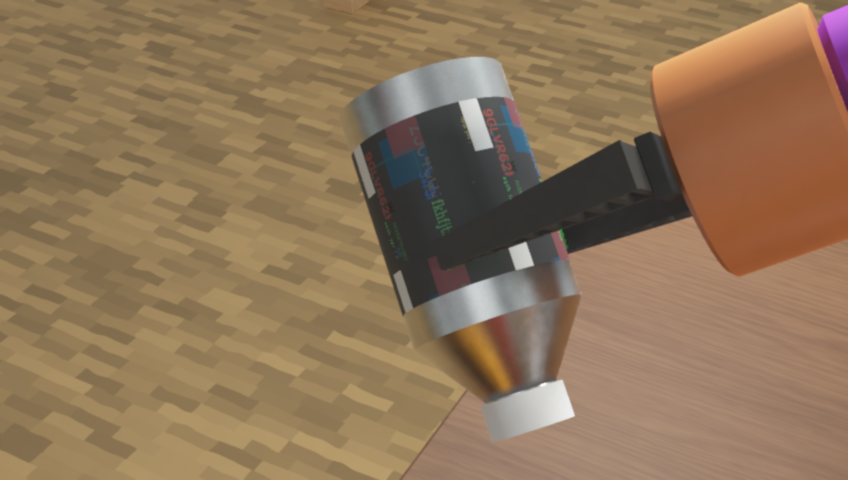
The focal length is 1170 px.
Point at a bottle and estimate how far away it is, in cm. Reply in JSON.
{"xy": [435, 185], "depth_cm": 39.0}
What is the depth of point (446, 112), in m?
0.393
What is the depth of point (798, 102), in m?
0.336
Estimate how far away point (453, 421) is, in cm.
53.5
